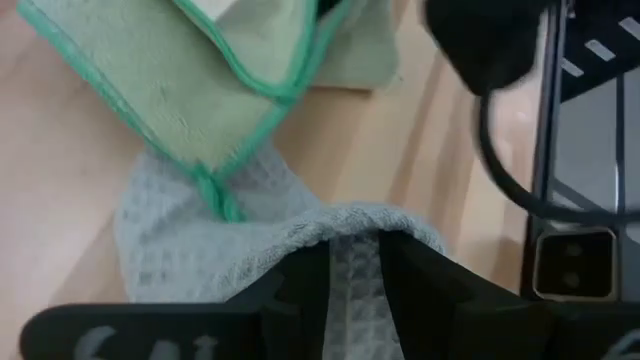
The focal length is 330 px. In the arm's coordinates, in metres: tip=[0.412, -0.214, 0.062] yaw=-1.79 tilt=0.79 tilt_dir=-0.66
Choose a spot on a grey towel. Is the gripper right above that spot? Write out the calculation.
Grey towel: pixel (194, 258)
Going straight down, the gripper lands at: (350, 240)
Gap right in the image ≈ -0.048 m
Gap up in the image ≈ -0.004 m
Image right, in the arm's axes = (cos(yaw), sin(yaw)) = (cos(-1.79), sin(-1.79)) = (-0.217, -0.976)
Image up, in the arm's axes = (-sin(yaw), cos(yaw)) = (0.976, -0.217)
Move = gap right × image right + gap up × image up = -0.048 × (-0.217, -0.976) + (-0.004) × (0.976, -0.217) = (0.007, 0.048) m
Goal = tip + move = (0.412, -0.214) + (0.007, 0.048) = (0.419, -0.166) m
Distance to move = √(0.007² + 0.048²) = 0.049 m
Lined up (within 0.02 m)? 0.049 ≥ 0.02, so no
